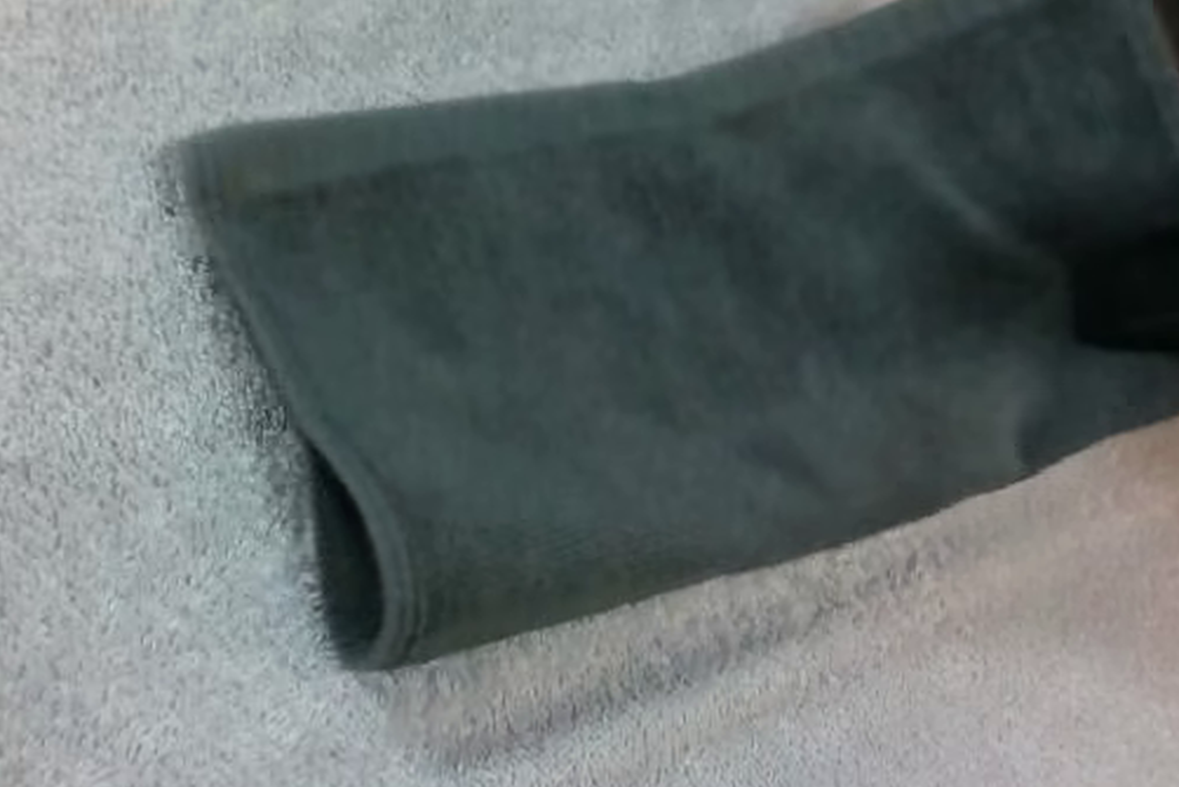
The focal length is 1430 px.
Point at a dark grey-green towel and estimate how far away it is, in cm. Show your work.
Location: (609, 346)
Opposite edges: (674, 78), (804, 552)
Span in the image = sqrt((804 - 674)^2 + (552 - 78)^2) = 492 px
True span: about 13.7 cm
Depth = focal length * true span / span in the image = 1430 * 13.7 / 492 = 39.8 cm
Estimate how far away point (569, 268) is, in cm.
37.0
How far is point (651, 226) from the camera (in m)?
0.386
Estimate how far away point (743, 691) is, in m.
0.387
